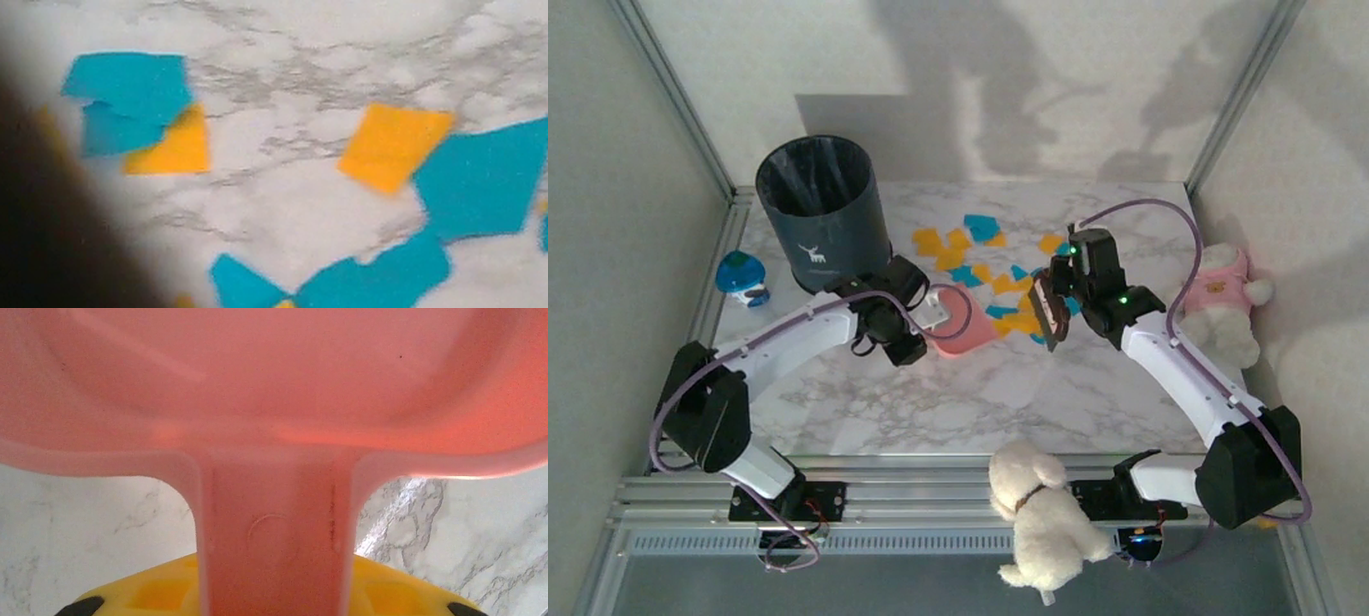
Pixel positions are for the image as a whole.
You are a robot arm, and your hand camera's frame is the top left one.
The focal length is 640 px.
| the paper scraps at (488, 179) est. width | 66 millimeters. |
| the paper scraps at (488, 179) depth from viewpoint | 342 millimeters. |
